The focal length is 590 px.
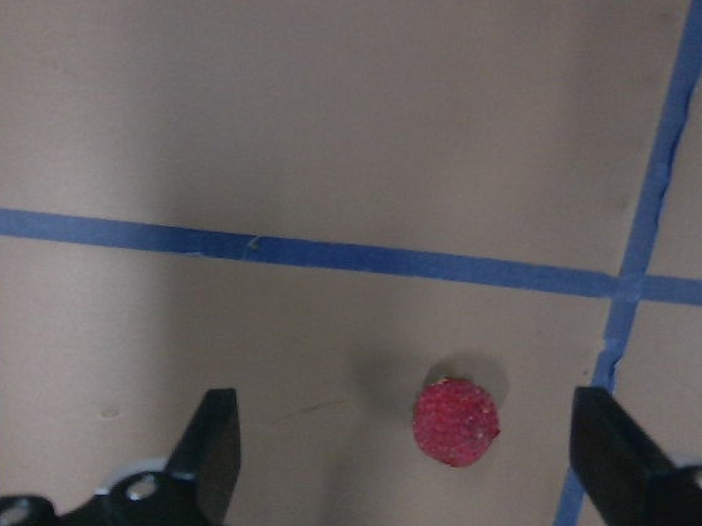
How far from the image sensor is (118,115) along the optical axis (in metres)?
0.20

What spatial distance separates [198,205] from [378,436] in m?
0.11

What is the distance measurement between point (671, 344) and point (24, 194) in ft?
0.80

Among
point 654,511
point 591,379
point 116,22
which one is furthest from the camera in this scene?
point 591,379

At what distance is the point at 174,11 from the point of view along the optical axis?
19.1cm

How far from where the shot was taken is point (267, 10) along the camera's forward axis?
0.19 meters

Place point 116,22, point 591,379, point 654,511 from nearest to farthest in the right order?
point 654,511 < point 116,22 < point 591,379

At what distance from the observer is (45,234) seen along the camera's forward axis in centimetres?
21.1

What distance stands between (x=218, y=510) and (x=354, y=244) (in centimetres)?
10.9

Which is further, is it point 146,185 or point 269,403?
point 269,403

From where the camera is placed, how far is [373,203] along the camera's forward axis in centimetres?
20.7

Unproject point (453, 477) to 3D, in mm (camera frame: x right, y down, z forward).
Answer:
(42, 87, 238)

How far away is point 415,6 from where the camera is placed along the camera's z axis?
190 mm

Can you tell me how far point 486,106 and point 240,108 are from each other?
8.2 centimetres

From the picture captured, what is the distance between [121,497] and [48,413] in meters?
0.15

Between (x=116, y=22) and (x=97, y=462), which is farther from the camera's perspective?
(x=97, y=462)

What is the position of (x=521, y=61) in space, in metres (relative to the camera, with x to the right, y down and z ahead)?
(0.056, -0.067, 0.194)

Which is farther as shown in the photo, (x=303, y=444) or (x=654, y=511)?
(x=303, y=444)

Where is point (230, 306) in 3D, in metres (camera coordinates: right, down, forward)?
(-0.044, 0.016, 0.218)

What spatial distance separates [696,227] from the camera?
0.685 ft

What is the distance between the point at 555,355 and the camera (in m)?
0.22

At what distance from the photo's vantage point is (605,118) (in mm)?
199

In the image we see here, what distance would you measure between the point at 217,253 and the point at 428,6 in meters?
0.11
